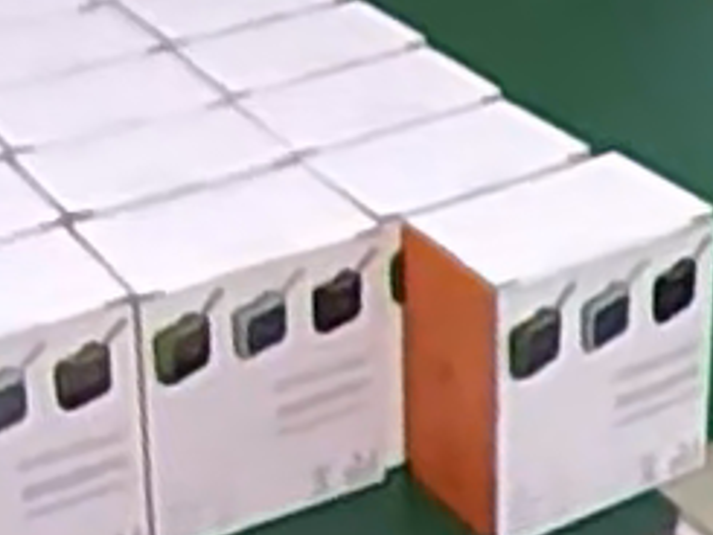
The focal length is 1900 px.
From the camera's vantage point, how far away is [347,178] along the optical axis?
729mm

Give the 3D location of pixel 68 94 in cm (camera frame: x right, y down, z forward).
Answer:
(-12.1, -7.3, 79.4)

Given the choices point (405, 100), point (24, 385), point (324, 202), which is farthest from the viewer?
point (405, 100)

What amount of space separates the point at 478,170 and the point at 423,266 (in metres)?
0.057

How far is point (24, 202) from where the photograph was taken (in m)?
0.714

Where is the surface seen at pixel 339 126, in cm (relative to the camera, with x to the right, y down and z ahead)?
(-0.7, -5.7, 77.0)

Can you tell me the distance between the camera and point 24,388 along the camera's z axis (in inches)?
25.26

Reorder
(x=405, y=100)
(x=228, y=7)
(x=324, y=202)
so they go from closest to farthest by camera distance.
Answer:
1. (x=324, y=202)
2. (x=405, y=100)
3. (x=228, y=7)

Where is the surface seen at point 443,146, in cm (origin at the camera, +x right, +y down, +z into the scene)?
(3.5, -4.8, 75.3)

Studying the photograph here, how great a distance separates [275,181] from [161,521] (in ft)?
0.443

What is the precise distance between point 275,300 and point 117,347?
0.059 metres

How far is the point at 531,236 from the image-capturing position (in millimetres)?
687

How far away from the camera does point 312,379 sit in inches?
27.77

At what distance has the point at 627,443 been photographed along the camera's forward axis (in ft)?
2.347

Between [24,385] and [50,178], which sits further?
[50,178]

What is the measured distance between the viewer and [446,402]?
711 mm

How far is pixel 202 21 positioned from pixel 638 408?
29.0 centimetres

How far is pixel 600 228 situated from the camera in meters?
0.684

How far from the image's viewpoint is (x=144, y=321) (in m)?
0.657

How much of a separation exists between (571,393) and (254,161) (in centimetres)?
15.5

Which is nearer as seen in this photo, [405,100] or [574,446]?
[574,446]

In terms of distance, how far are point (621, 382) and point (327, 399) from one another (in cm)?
10.9

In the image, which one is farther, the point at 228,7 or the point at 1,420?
the point at 228,7
